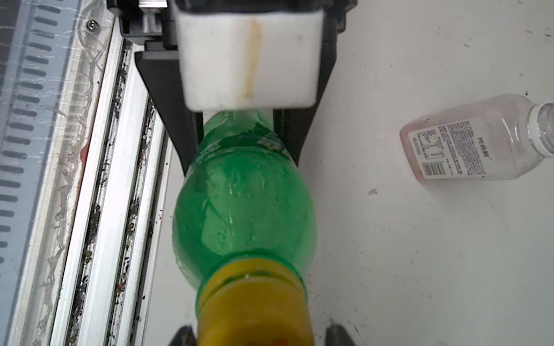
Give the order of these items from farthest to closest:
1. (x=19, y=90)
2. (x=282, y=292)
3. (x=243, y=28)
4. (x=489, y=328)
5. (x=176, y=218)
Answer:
(x=489, y=328) > (x=19, y=90) > (x=176, y=218) > (x=282, y=292) > (x=243, y=28)

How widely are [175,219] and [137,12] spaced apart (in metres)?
0.078

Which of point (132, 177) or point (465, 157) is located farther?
point (465, 157)

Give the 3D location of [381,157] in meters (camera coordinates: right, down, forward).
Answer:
(0.115, -0.017, 0.406)

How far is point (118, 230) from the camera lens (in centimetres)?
31.1

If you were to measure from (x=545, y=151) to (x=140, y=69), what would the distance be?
29.9cm

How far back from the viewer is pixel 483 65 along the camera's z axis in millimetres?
465

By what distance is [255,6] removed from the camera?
0.067 meters

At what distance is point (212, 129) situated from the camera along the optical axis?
0.164 meters

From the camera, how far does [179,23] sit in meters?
0.068

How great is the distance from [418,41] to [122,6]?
387 mm

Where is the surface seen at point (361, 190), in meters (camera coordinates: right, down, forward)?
(0.089, 0.015, 0.394)

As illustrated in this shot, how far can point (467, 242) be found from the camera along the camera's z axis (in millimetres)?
441

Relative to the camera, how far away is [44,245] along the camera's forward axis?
29.0cm

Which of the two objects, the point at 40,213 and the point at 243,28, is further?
the point at 40,213

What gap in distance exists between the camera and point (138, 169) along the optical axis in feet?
1.048

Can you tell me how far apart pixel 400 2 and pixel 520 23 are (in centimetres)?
19.7

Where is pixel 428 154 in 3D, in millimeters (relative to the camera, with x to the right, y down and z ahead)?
(157, -20, 383)

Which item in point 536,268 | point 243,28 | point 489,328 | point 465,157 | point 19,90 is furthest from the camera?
point 536,268

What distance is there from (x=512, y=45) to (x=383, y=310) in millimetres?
369

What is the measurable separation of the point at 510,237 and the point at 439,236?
0.110m

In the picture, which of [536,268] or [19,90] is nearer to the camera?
[19,90]

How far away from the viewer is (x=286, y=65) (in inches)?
2.94
